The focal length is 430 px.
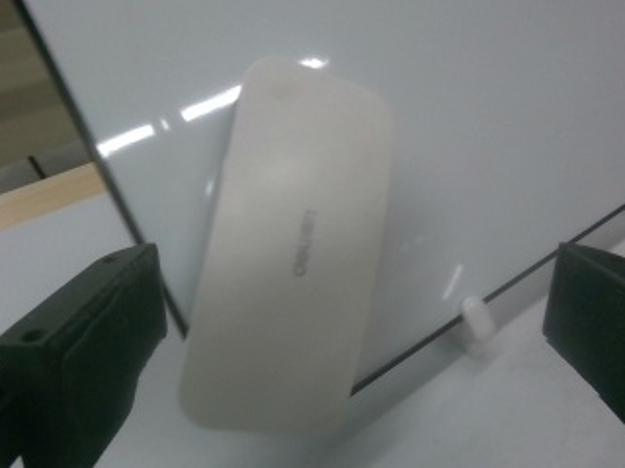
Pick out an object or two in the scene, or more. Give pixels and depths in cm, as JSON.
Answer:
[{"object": "eraser", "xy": [291, 254], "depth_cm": 14.8}]

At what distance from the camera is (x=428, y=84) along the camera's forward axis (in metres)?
0.198

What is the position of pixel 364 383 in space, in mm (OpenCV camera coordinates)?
(22, 65, 183)

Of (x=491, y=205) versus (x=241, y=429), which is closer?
(x=241, y=429)

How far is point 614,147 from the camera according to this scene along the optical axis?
0.799 feet

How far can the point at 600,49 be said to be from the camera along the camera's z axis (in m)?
0.243

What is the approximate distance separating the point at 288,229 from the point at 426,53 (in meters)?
0.115

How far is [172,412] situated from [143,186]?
120 mm

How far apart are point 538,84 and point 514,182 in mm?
56

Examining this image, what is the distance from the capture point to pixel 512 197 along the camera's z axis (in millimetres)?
215

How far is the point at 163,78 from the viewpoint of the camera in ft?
0.518

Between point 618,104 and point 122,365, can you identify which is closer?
point 122,365

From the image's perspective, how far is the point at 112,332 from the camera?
7.2 cm

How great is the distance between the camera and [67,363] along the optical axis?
6.1 centimetres

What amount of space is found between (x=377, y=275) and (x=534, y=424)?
98 millimetres

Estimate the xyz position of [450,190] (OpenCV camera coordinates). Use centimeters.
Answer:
(6.5, -2.1, 20.1)

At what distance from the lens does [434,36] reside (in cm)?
20.0

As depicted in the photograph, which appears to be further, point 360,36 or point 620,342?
point 360,36
